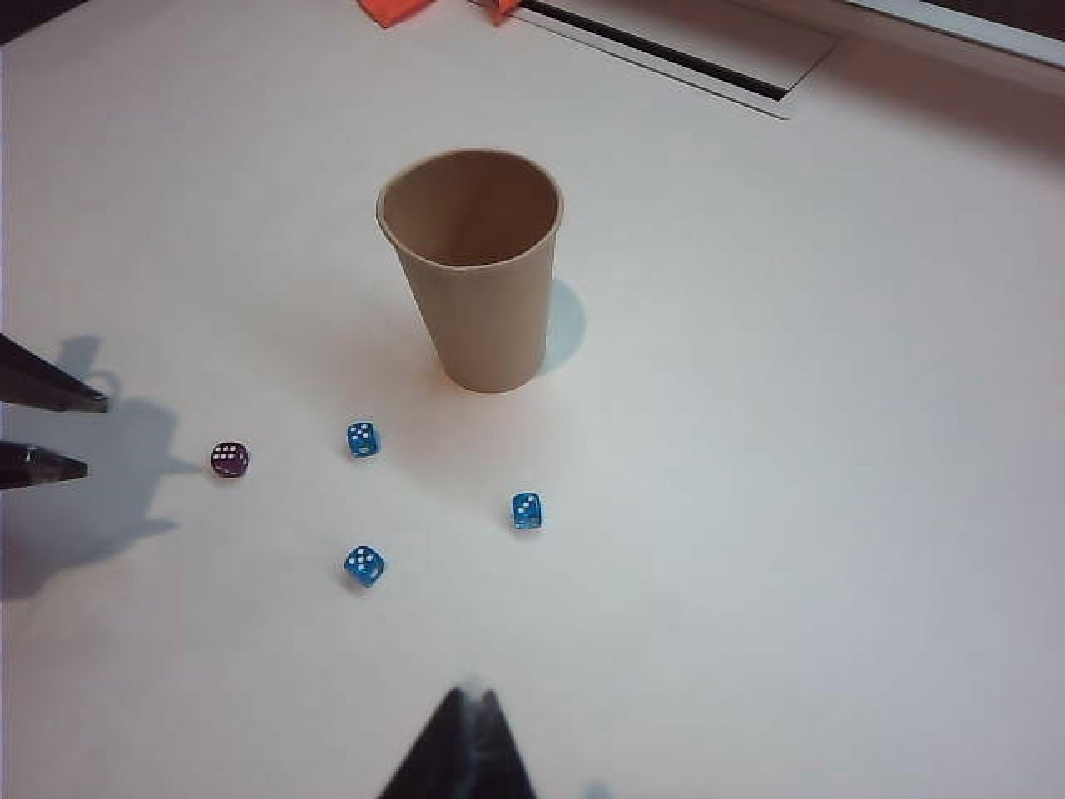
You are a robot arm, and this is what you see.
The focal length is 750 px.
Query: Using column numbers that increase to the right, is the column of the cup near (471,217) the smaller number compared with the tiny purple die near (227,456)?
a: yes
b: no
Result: b
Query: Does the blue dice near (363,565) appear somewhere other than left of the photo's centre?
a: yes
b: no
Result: b
